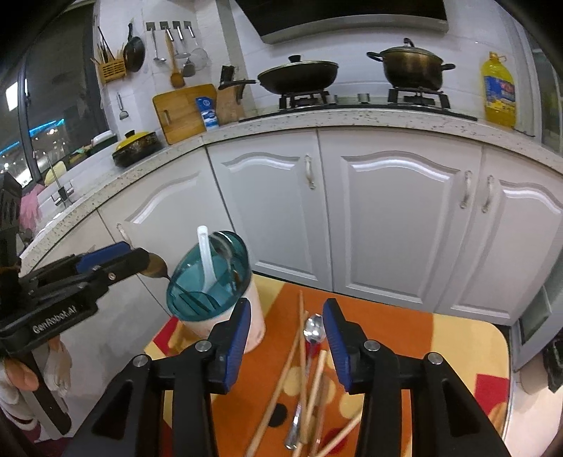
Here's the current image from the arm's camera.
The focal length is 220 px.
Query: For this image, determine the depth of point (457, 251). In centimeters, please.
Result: about 49.8 cm
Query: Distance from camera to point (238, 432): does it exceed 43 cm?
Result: no
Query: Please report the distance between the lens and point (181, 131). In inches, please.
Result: about 33.7 in
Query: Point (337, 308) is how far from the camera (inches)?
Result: about 4.4 in
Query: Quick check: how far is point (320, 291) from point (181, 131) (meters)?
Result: about 0.986 m
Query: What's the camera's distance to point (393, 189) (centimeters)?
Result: about 51.1 cm
